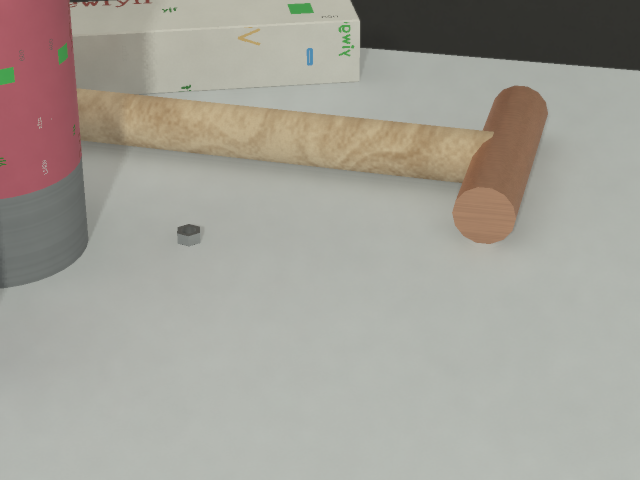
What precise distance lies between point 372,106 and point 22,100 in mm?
236

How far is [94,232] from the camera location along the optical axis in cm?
67.4

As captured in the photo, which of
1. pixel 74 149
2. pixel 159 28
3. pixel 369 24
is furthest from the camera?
pixel 369 24

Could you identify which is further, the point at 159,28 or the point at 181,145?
the point at 159,28

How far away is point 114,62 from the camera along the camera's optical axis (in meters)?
0.792

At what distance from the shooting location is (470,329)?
1.988 feet

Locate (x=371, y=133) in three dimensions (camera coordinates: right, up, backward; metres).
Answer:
(0.023, 0.048, -0.708)

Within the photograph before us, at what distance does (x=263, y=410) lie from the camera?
55.9 cm

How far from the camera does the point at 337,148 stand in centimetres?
71.1

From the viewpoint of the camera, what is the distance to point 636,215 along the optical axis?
27.09 inches

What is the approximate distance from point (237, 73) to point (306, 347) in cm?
24.7

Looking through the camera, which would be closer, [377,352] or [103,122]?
[377,352]

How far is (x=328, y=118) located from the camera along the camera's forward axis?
0.716 metres

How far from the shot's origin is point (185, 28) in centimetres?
79.0

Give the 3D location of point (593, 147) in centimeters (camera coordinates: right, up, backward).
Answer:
(13.0, 4.4, -74.9)

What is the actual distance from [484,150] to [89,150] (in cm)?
19.0

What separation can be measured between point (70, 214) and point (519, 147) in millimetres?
199

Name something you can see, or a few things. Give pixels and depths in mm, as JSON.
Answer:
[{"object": "hammer", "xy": [345, 144], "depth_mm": 709}]
